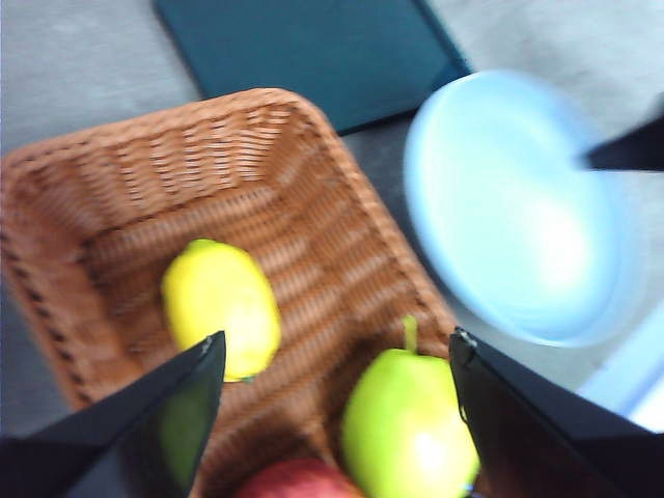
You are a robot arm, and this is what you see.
Is the lemon at <215, 289> within a radius of 10 centimeters around the gripper fingertips? True or false?
false
For alignment with the brown wicker basket at <250, 170>, what lateral step should the arm take? Give it in cm. Roughly is fine.
6 left
The brown wicker basket at <250, 170> — how far ahead of the fingertips along the approach axis? Give it in cm. Roughly is fine. Just the number.
21
